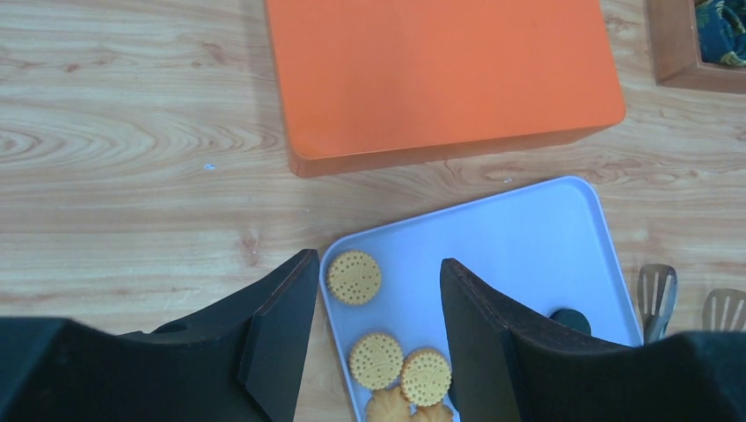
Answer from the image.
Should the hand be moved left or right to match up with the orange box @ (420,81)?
Right for the orange box @ (420,81).

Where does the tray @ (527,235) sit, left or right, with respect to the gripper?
Right, judging by the image.

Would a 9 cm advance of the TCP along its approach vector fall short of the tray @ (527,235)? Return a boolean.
true

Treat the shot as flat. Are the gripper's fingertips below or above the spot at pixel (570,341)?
In the shot, the gripper's fingertips are above the spot at pixel (570,341).

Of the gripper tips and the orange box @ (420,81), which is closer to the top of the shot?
The orange box @ (420,81) is nearer the top of the shot than the gripper tips.

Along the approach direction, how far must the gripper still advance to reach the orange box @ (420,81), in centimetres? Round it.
20 cm or so.

